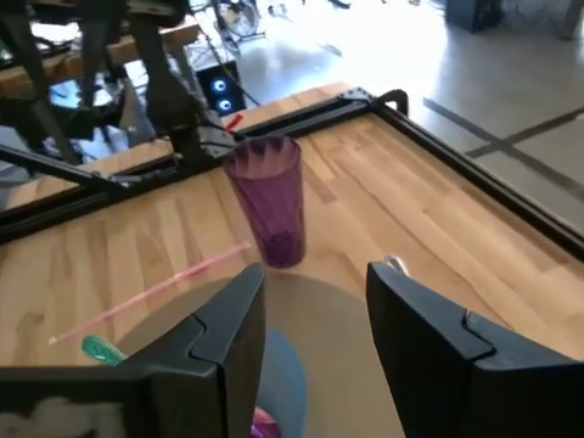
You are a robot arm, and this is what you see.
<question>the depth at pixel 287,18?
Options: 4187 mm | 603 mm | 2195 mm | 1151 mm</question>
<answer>4187 mm</answer>
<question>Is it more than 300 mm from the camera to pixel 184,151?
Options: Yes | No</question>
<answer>Yes</answer>
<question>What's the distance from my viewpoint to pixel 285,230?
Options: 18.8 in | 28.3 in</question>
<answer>18.8 in</answer>
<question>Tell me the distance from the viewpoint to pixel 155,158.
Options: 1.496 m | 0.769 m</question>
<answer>0.769 m</answer>
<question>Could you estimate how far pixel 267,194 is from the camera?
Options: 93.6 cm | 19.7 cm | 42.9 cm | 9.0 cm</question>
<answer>42.9 cm</answer>
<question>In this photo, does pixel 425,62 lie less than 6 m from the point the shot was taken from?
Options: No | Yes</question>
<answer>Yes</answer>
